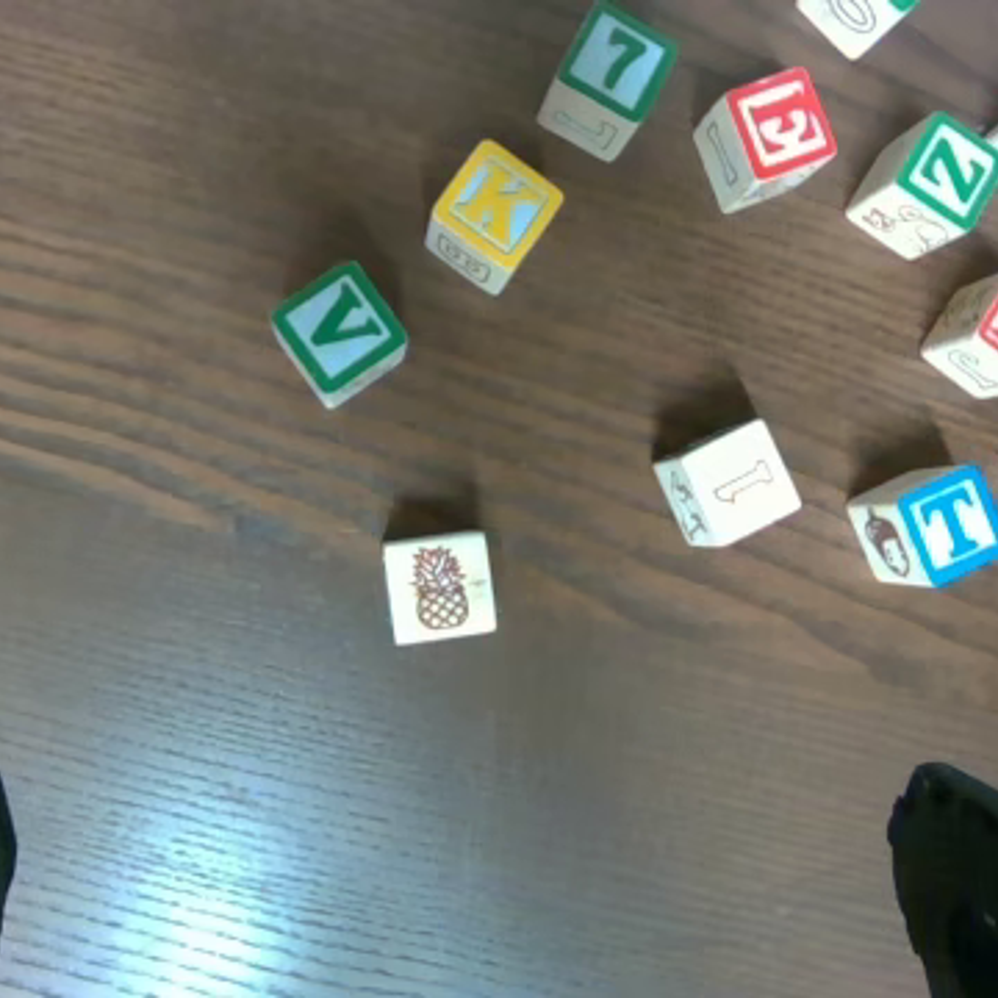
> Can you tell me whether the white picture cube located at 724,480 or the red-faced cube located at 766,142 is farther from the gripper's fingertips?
The red-faced cube.
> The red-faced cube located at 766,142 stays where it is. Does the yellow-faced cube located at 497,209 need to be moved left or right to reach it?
Right.
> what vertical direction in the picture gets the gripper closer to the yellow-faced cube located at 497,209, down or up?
Up.
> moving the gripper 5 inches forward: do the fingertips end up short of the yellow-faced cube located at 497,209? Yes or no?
Yes.
